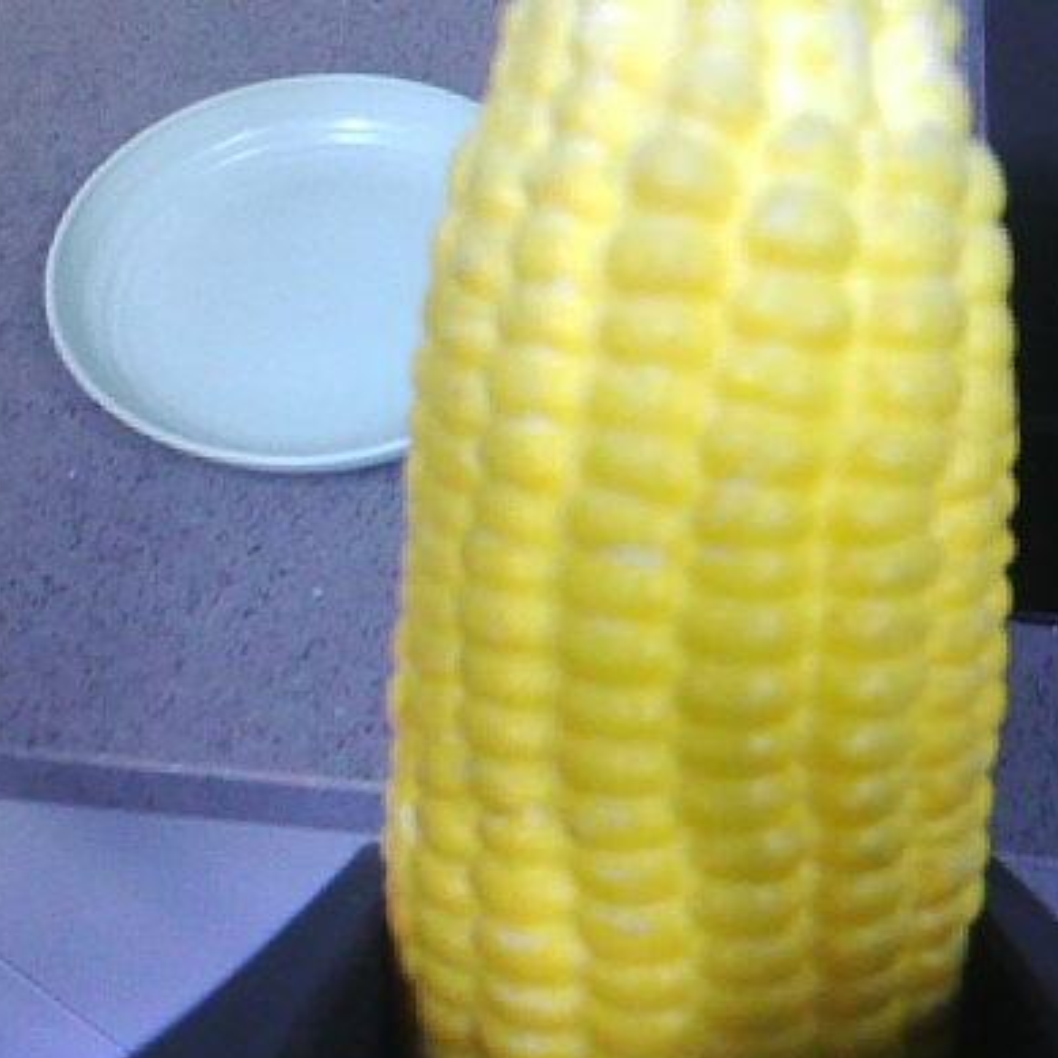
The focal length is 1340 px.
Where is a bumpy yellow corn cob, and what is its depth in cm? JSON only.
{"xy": [697, 686], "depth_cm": 8.8}
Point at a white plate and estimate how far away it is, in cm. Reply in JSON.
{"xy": [237, 265], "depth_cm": 53.1}
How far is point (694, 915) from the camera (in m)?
0.091
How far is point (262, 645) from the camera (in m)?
0.450
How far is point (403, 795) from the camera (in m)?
0.099
